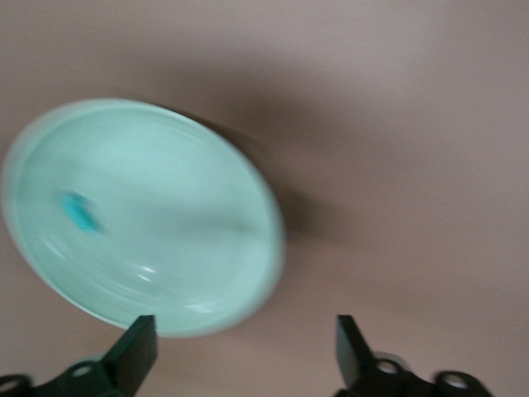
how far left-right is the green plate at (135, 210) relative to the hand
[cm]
Close to 9.2 centimeters to the left.
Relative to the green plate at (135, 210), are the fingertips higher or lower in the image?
The fingertips are lower in the image.
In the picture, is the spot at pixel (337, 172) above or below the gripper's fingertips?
The spot at pixel (337, 172) appears above the gripper's fingertips in the picture.
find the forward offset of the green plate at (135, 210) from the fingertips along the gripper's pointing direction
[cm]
8.8 centimeters along the approach axis.
